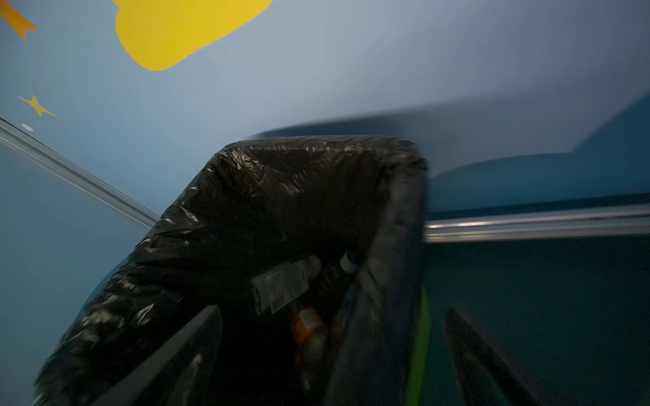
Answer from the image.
The estimated depth of the surface at (363, 141) from the camera is 9in.
The surface at (530, 266) appears at a camera distance of 17in.
The estimated depth of the surface at (112, 58) from the camera is 13in.
